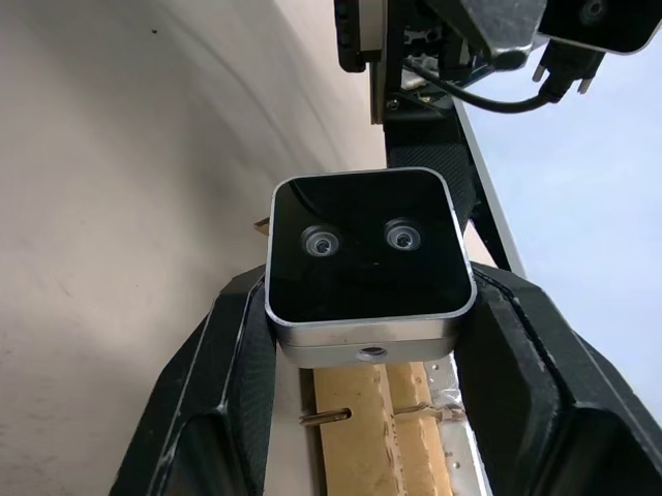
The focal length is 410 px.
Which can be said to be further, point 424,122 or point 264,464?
point 424,122

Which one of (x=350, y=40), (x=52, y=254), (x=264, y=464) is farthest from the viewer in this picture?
(x=350, y=40)

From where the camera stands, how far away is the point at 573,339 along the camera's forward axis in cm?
6.5

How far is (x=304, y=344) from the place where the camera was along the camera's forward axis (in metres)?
0.085

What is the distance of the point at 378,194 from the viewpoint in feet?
0.325

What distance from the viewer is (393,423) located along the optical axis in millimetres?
155

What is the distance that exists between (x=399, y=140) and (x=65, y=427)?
144mm

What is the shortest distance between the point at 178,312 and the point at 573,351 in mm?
116

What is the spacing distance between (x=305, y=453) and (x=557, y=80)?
0.576 feet

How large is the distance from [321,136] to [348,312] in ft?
0.809

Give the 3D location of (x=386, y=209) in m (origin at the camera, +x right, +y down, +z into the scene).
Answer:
(0.014, -0.009, 0.096)

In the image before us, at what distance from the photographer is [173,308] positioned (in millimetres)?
137

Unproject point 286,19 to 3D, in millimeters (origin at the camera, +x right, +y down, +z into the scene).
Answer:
(-34, -198, 351)

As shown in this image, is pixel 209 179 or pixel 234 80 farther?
pixel 234 80

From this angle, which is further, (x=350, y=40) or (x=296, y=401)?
(x=296, y=401)

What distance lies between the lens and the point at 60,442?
0.095m

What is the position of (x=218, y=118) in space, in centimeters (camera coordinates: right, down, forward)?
(-5.3, -6.5, 20.5)

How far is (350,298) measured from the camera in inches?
3.26

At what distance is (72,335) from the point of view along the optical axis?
0.352 feet

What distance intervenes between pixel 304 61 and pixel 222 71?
0.141 metres

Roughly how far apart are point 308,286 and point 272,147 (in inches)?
6.73

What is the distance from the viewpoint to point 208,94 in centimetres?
20.6

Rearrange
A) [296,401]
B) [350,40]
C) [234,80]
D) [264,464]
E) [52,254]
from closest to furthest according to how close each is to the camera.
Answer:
[264,464] → [52,254] → [350,40] → [296,401] → [234,80]
